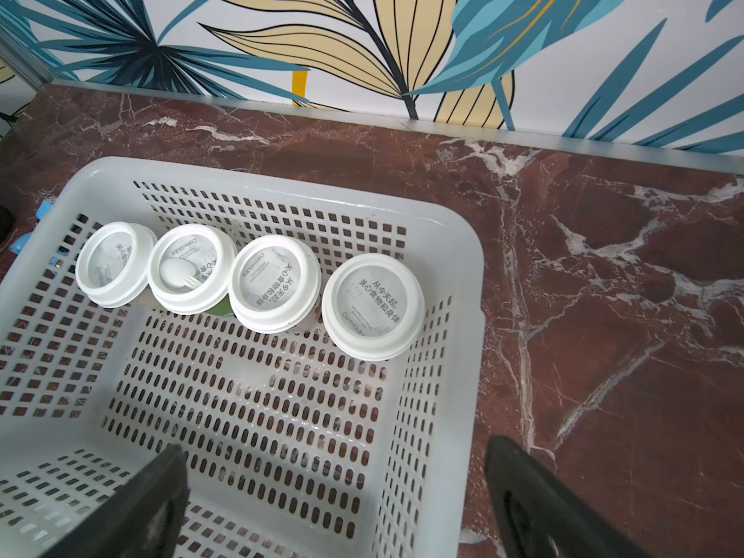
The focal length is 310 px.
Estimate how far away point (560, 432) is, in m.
0.242
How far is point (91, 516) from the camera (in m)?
0.065
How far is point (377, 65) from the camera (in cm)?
35.0
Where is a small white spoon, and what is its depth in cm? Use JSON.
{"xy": [174, 272], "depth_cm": 25.3}
